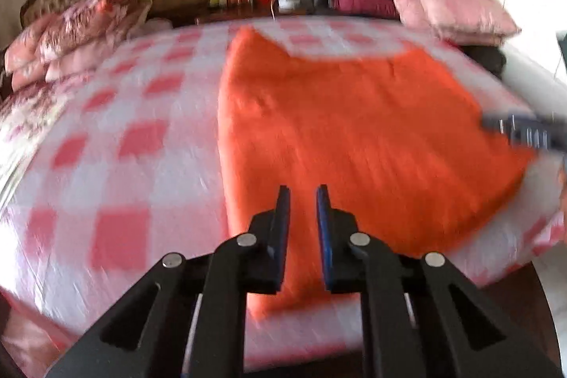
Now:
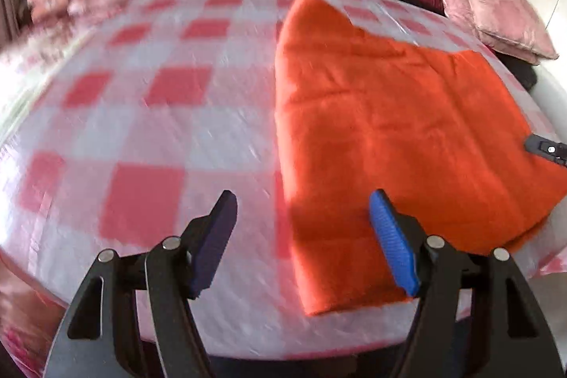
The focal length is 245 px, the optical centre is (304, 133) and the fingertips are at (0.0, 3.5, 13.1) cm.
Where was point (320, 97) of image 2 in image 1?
[253, 128]
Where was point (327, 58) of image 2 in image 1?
[261, 90]
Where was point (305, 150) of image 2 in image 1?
[242, 174]
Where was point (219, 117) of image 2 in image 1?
[175, 159]
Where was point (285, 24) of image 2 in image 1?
[227, 66]
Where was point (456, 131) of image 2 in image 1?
[396, 130]
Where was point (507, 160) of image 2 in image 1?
[458, 145]
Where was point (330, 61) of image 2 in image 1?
[264, 92]
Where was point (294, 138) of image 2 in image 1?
[232, 165]
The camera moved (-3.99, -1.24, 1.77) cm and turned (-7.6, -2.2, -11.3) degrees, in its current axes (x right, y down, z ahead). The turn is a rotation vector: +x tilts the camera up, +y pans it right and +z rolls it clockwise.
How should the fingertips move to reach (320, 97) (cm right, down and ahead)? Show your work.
In image 1: (253, 128)
Lens distortion: small
With the camera's turn undone = (253, 128) rotated by (7.6, 2.2, 11.3) degrees = (267, 86)
Parallax in x = 267 - 320 = -53 px
Pixels from centre = 267 - 304 = -37 px
Depth = (focal length · move right - pixels from centre · move ahead) / parallax = (245 · (-3.99) - (-37) · 1.77) / (-53) = (-977.55 - (-65.49)) / (-53) = -912.06 / (-53) = 17.2 cm
Right of the camera = (x - centre x) · depth / focal length = (320 - 304) · 17.2 / 245 = 1.1 cm
Down from the camera = (y - centre y) · depth / focal length = (97 - 133) · 17.2 / 245 = -2.5 cm
Offset = (right, down, depth) - fingertips = (1.1, -2.5, 17.2) - (0.0, 3.5, 13.1) = (1.1, -6.0, 4.1) cm
Is that point where the fingertips would close? no
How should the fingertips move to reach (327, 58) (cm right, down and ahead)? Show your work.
In image 1: (261, 90)
Lens distortion: small
With the camera's turn undone = (261, 90) rotated by (7.6, 2.2, 11.3) degrees = (282, 49)
Parallax in x = 282 - 327 = -45 px
Pixels from centre = 282 - 304 = -22 px
Depth = (focal length · move right - pixels from centre · move ahead) / parallax = (245 · (-3.99) - (-22) · 1.77) / (-45) = (-977.55 - (-38.94)) / (-45) = -938.61 / (-45) = 20.9 cm
Right of the camera ≈ 2.0 cm
Down from the camera ≈ -6.7 cm
Offset = (right, down, depth) - fingertips = (2.0, -6.7, 20.9) - (0.0, 3.5, 13.1) = (2.0, -10.2, 7.8) cm
Is that point where the fingertips would close? no
